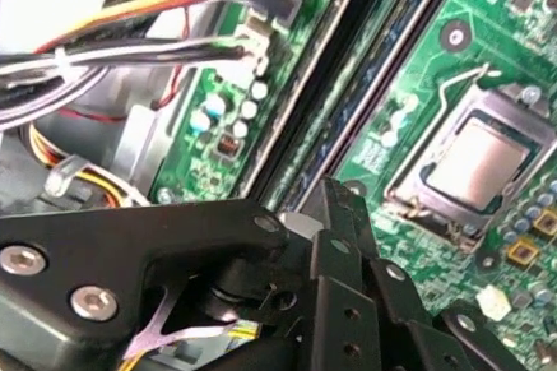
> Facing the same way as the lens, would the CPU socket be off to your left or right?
right
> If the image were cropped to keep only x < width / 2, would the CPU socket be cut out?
yes
